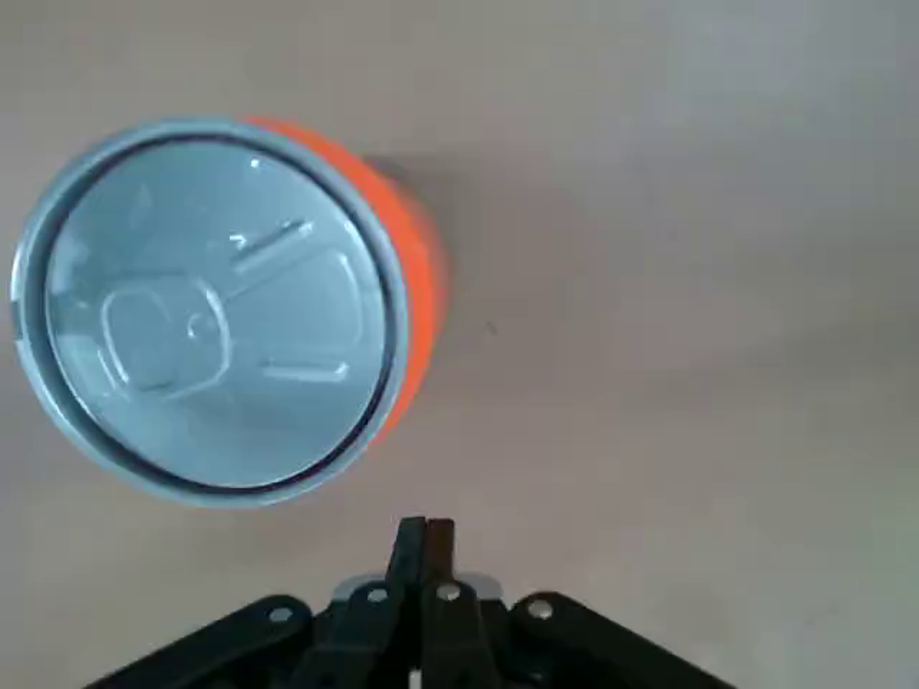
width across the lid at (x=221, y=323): 15.8 cm
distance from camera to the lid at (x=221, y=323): 22.4 cm
